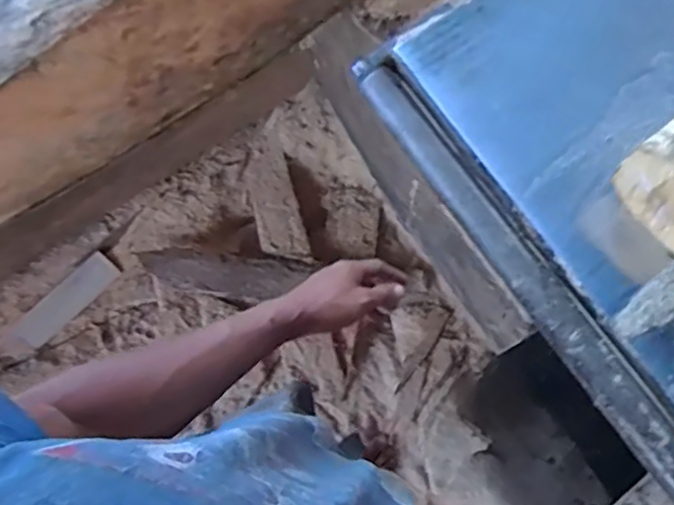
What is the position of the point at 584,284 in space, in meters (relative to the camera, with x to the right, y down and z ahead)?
(0.269, 0.035, 0.716)

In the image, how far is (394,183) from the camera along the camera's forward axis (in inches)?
52.88

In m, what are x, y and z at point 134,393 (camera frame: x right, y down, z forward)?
(-0.149, 0.105, 0.505)

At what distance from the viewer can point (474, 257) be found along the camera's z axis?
1.156 meters

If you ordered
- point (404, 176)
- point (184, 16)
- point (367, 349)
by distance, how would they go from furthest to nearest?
point (367, 349) → point (404, 176) → point (184, 16)

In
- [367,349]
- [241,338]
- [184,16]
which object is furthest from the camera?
[367,349]

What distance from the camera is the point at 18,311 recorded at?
1.519m

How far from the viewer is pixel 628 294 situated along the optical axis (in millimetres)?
700

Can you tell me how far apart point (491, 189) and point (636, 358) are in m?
0.240

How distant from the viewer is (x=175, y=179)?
145.6cm

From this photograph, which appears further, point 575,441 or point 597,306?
point 575,441

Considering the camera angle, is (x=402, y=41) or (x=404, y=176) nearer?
(x=402, y=41)

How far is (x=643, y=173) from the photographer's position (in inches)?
25.59

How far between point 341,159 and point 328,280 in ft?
2.938

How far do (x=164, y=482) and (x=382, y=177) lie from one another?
114.5 centimetres

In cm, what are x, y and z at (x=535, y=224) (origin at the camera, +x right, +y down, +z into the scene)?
(22.1, -3.1, 73.4)

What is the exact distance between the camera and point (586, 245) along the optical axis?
2.374 ft

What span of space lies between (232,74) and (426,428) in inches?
34.35

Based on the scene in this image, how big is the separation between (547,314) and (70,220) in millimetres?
1028

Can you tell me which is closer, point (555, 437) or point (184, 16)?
point (184, 16)

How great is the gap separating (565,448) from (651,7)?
1.028m

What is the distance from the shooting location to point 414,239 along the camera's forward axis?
147.7 cm

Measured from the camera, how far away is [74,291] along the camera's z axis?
1.530 meters
